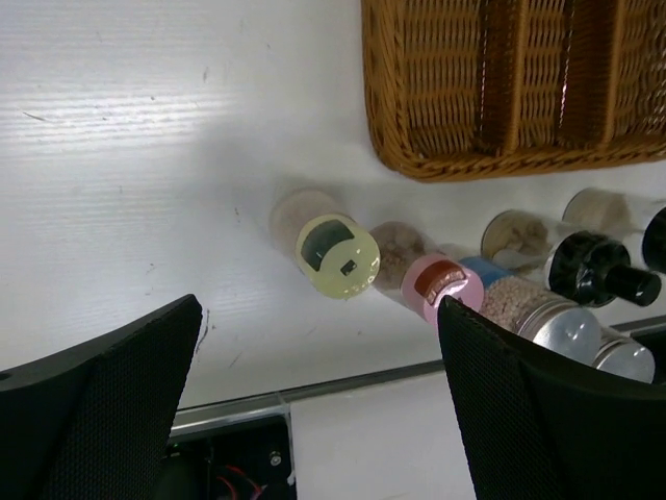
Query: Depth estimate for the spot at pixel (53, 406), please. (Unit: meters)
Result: 0.071 meters
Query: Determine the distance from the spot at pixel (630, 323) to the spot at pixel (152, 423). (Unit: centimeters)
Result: 55.2 centimeters
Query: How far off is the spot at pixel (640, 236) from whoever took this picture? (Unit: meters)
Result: 0.337 meters
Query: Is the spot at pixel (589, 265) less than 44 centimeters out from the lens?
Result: yep
